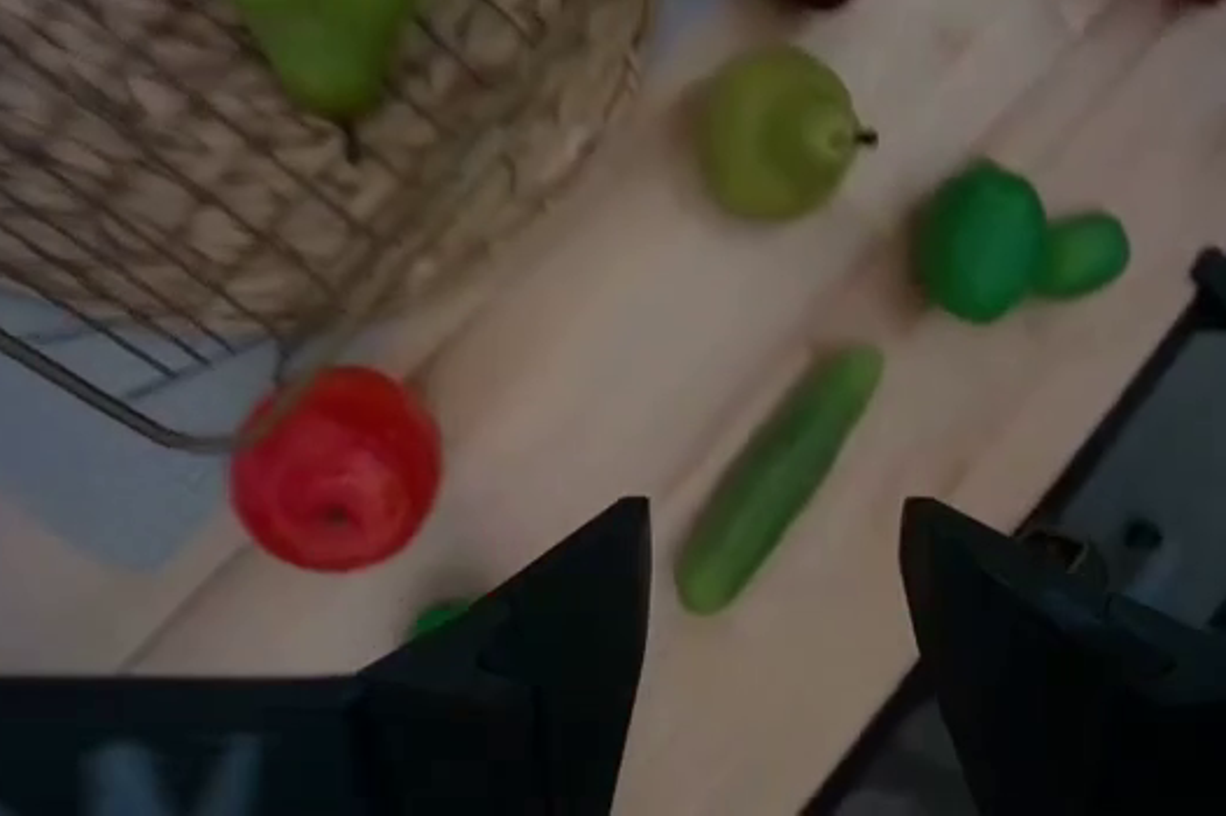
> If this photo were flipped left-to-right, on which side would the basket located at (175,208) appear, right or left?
Right.
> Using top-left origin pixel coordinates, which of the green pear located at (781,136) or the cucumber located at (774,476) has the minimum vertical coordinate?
The green pear.
